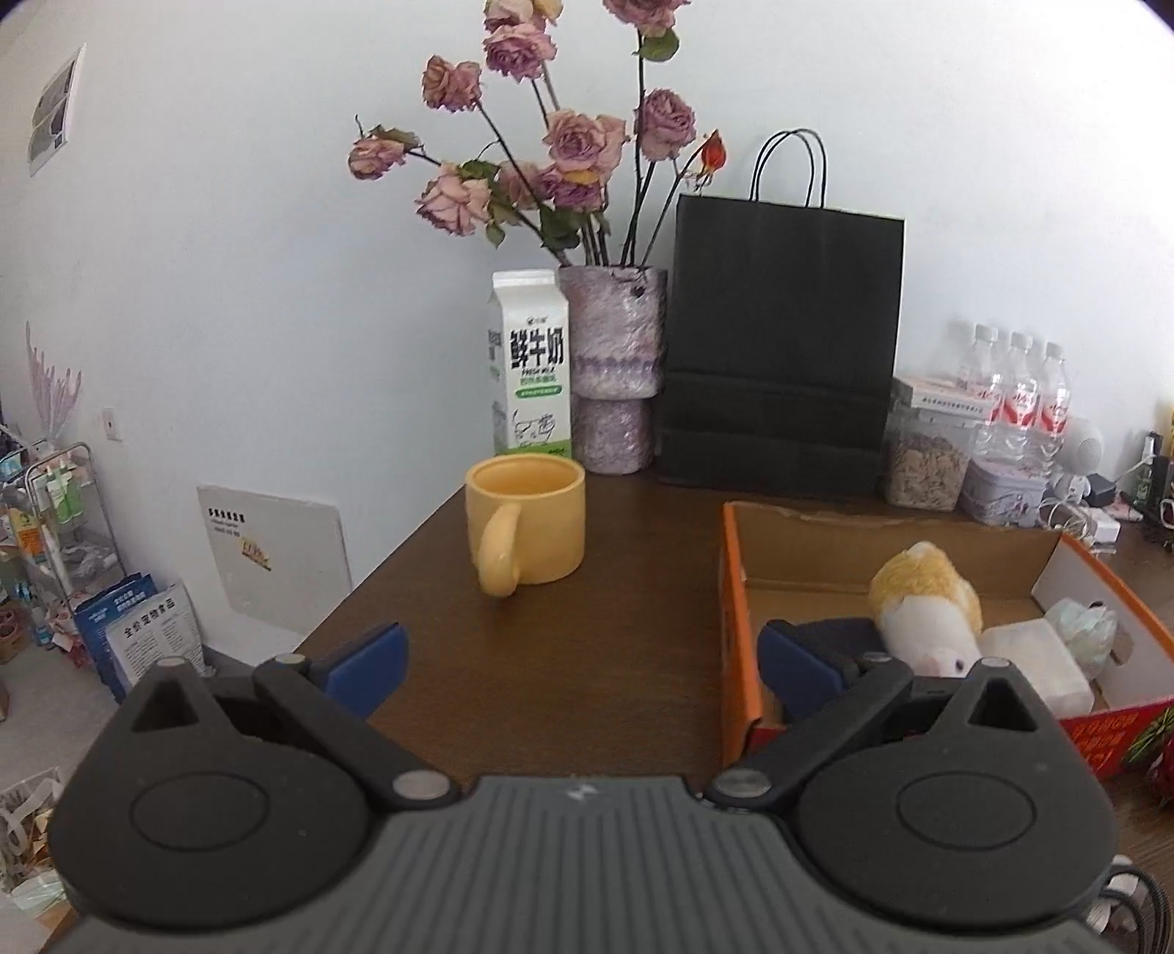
If you resized a life-size image of the yellow mug to match the actual dimensions of the black bag at (784,303), would you be enlarging it? -> Yes.
For the black bag at (784,303) to come early in a sideways sweep across the picture, which side should the sweep start on, left or right? -> Right.
If the black bag at (784,303) had to be moved to sit on the centre marker, should it go right or left? -> Left.
In a smallest-to-largest lineup, would putting the black bag at (784,303) before the yellow mug be a mistake? -> Yes.
